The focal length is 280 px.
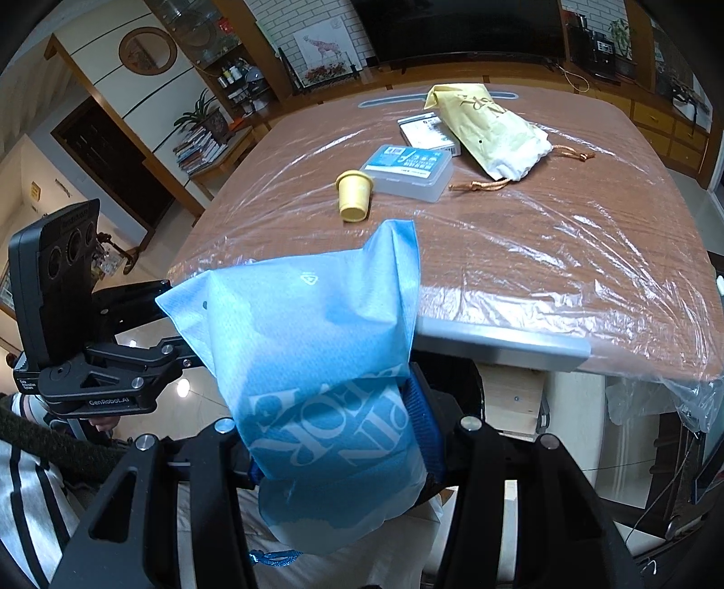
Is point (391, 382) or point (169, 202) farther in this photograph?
point (169, 202)

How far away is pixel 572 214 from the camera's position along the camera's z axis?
6.60 inches

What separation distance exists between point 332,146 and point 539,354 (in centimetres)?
34.9

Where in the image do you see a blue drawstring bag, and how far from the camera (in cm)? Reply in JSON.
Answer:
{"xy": [317, 363], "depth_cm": 7.3}

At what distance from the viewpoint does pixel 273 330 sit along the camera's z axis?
0.243 ft

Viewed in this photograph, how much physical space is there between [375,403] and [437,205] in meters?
0.196

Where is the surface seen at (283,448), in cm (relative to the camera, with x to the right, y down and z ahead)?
(-1.9, 4.0, 7.0)

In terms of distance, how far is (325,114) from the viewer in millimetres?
423

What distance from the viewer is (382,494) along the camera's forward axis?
84 millimetres

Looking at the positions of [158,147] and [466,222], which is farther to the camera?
[158,147]

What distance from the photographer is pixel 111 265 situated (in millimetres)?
2628

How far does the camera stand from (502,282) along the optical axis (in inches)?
6.71

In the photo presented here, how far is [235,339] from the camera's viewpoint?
0.071 meters

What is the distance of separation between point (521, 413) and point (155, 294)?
0.552 meters

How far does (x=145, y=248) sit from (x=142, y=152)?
1.741 meters

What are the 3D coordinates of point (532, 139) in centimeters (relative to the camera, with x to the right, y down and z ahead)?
(16.7, -15.1, 17.9)

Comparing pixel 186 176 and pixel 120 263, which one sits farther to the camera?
pixel 120 263

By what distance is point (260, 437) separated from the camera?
0.067m
